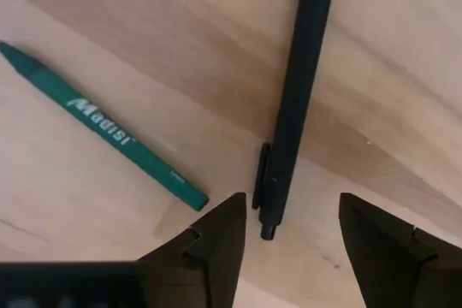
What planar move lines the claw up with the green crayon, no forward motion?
9.1 centimeters left, then 4.8 centimeters up
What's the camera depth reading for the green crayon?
9.6 centimeters
